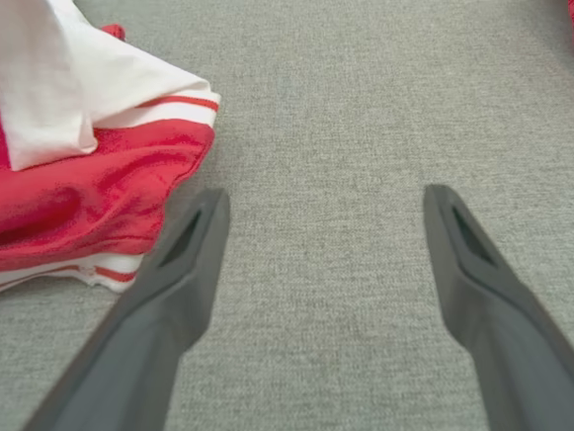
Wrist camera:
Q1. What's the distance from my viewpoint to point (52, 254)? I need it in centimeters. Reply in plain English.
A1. 15.7 cm.

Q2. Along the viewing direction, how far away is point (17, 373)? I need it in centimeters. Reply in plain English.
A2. Somewhere near 15.7 cm.

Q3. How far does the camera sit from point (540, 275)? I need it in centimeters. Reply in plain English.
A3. Close to 16.4 cm.

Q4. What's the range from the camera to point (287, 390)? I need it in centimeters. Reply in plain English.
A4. Estimated at 14.8 cm.

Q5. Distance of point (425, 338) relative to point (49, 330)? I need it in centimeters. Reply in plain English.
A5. They're about 12.0 cm apart.

